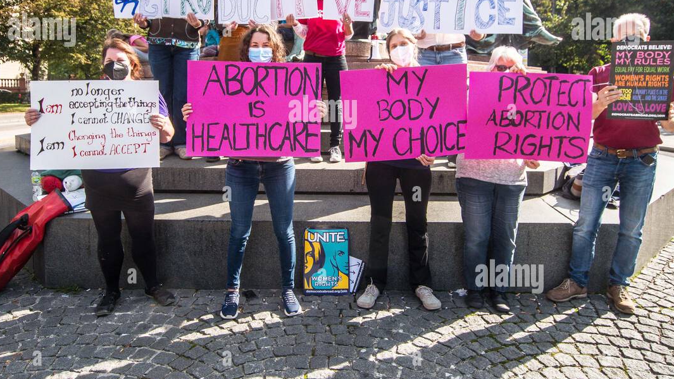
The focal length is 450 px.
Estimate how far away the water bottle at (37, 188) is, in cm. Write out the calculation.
Endpoints: (36, 171), (38, 200)
True size ≈ 29.1 cm
Size in the image = √((38 − 36)² + (200 − 171)²) = 29 px
Distance = focal length × true size / size in the image = 450 × 29.1 / 29 = 451.6 cm
